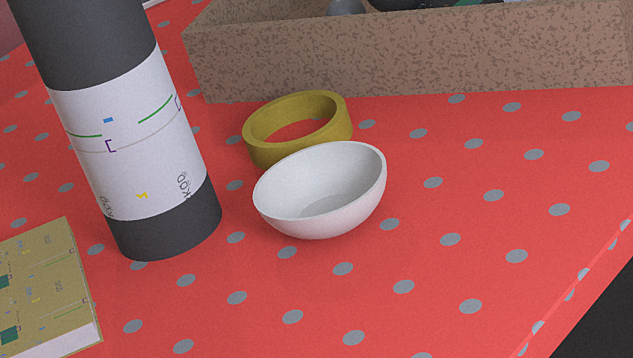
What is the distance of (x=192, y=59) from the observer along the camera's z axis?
3.617ft

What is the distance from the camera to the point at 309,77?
3.483 ft

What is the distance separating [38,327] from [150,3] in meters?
0.610

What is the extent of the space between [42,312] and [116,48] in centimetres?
20.0

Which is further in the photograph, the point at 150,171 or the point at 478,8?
the point at 478,8

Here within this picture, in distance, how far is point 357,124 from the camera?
101.3cm

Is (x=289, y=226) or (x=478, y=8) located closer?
(x=289, y=226)

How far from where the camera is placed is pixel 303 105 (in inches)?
40.90

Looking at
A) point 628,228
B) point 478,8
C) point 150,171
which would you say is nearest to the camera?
point 628,228

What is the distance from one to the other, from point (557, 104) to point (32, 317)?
438 millimetres

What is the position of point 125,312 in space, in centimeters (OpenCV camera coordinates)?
(-14.0, 9.8, 87.3)

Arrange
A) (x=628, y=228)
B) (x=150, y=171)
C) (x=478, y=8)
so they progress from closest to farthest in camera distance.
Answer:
(x=628, y=228)
(x=150, y=171)
(x=478, y=8)

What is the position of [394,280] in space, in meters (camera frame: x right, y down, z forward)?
(0.053, 0.069, 0.815)

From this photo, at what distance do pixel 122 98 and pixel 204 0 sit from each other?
0.525 metres

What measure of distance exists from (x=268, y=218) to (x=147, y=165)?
0.325ft

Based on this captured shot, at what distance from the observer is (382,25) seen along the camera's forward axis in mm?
1000

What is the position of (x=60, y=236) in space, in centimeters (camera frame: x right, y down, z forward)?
(-20.5, 4.6, 95.3)

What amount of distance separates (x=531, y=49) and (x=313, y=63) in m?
0.199

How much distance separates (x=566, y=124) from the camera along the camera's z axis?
3.020 feet

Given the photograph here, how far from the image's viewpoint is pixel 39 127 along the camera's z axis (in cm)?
118.9

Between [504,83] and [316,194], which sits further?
[504,83]

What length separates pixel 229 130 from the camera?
1.069 m

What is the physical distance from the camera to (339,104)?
0.999 m
